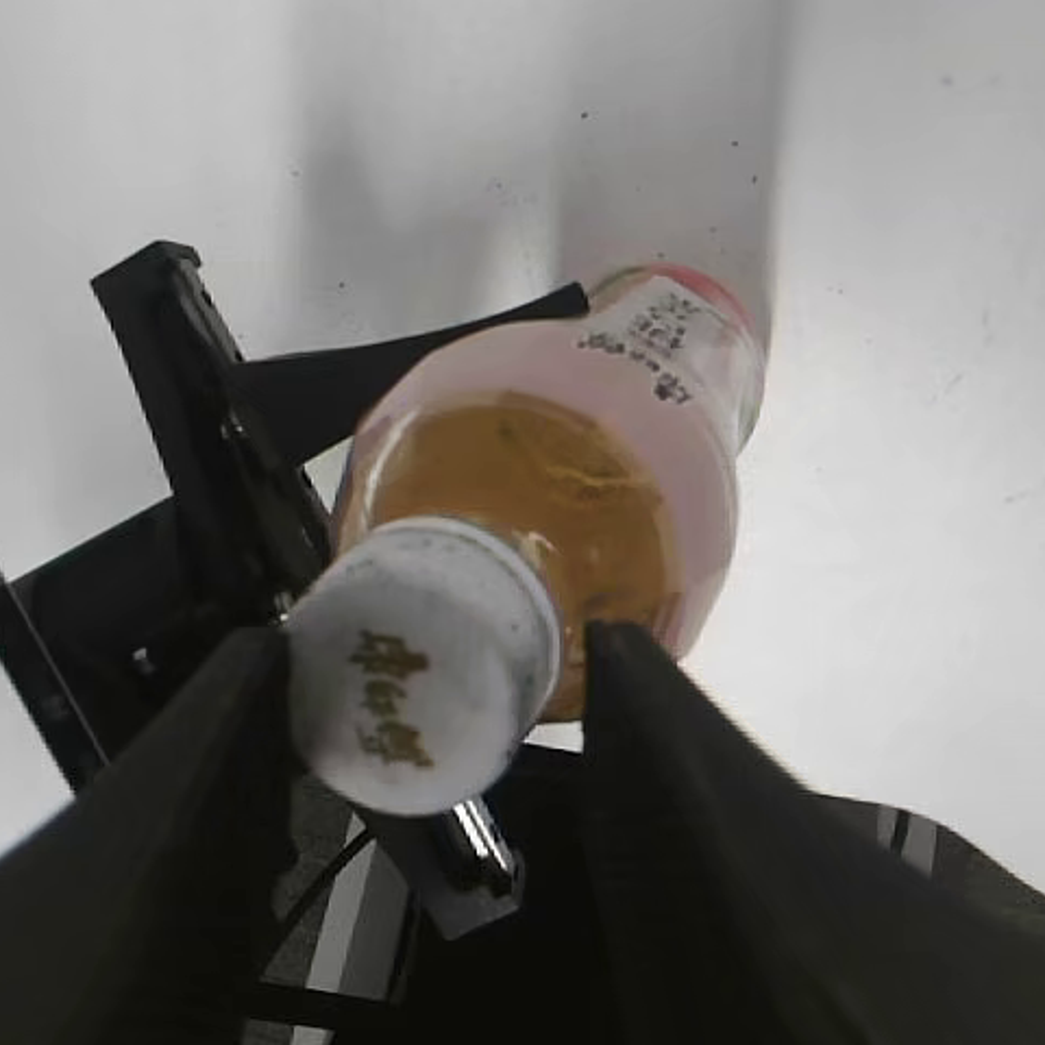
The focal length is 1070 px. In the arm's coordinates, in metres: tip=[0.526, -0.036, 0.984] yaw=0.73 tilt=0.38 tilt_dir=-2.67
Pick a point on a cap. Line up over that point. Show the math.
Cap: at (423, 693)
Going straight down, the gripper lands at: (436, 707)
Gap right in the picture: about 0.003 m
Gap up in the picture: about 0.009 m
Picture right, in the arm's axes = (cos(yaw), sin(yaw)) = (cos(0.73), sin(0.73)) = (0.745, 0.667)
Picture up, in the arm's axes = (-sin(yaw), cos(yaw)) = (-0.667, 0.745)
Move = gap right * picture right + gap up * picture up = 0.003 * (0.745, 0.667) + 0.009 * (-0.667, 0.745) = (-0.004, 0.009) m
New position = tip + move = (0.526, -0.036) + (-0.004, 0.009) = (0.522, -0.027) m
Distance to move = sqrt((-0.004)^2 + 0.009^2) = 0.010 m
Lined up before moving (within 0.02 m)? 0.010 < 0.02, so yes
